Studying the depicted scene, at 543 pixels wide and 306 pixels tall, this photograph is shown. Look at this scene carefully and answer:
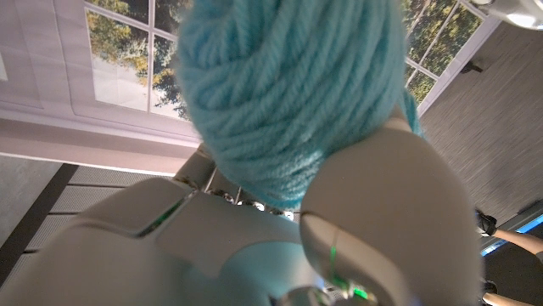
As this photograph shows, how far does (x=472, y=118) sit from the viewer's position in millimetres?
1454

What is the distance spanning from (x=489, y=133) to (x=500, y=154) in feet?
0.483

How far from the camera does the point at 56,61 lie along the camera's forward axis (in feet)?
1.408

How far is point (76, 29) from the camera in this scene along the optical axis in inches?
16.06

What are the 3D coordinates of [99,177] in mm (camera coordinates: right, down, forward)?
(-1182, 109, 1270)

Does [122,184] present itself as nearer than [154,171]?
No

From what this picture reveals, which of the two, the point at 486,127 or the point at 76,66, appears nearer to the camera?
the point at 76,66

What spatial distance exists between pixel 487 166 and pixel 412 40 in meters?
1.392

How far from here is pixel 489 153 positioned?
1388mm

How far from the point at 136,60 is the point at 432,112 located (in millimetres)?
2090

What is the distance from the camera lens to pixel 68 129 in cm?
51.7

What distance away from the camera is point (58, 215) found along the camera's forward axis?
1.039m

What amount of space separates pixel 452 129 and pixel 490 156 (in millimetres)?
293

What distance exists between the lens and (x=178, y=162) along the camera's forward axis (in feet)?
2.178

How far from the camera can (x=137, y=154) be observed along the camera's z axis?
1.992 feet

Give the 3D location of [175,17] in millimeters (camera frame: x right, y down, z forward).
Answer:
(-233, -305, 439)

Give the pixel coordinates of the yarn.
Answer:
(292, 85)
